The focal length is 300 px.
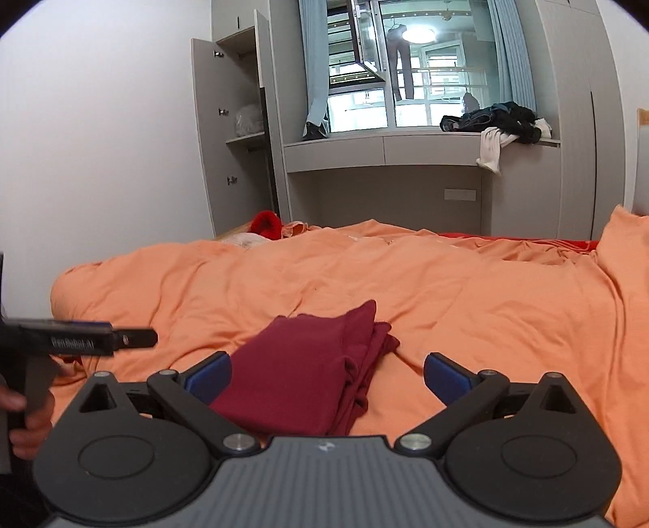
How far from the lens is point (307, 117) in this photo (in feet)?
6.514

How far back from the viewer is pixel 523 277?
1.938 feet

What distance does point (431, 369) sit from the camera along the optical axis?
4.82 inches

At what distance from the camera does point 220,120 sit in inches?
80.04

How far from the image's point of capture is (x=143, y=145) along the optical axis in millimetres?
1500

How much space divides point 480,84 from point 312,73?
185.1 centimetres

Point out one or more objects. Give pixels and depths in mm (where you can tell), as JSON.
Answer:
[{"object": "garment", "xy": [308, 370], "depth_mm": 370}, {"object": "window ledge", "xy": [412, 130]}]

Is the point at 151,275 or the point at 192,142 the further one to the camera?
the point at 192,142

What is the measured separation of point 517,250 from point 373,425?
1131mm

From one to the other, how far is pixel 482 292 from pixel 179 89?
88.04 inches

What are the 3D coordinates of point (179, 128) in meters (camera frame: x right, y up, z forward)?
(-1.056, 1.099, 1.725)

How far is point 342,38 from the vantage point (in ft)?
6.917

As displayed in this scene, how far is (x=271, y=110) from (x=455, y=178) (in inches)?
58.01

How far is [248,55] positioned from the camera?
2.089 m

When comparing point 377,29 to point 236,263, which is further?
point 377,29

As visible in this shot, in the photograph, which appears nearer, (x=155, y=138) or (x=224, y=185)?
(x=155, y=138)

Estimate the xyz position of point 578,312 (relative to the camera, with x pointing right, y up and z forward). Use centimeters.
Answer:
(44.3, -4.9, 39.7)

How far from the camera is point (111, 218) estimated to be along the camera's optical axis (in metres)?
1.395
